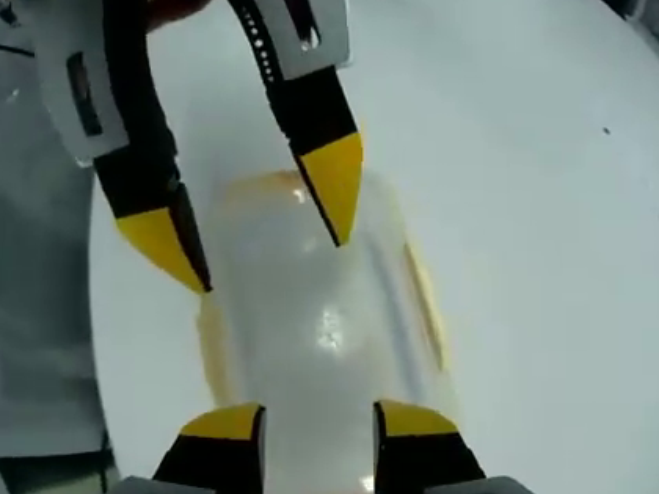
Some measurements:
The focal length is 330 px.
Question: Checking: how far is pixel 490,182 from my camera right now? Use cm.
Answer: 26.1 cm

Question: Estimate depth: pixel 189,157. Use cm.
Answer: 27.7 cm

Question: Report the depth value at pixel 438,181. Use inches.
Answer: 10.3 in

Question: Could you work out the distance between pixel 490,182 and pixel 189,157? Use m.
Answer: 0.270 m

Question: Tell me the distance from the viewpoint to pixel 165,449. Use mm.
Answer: 188 mm

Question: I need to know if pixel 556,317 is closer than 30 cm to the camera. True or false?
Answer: true

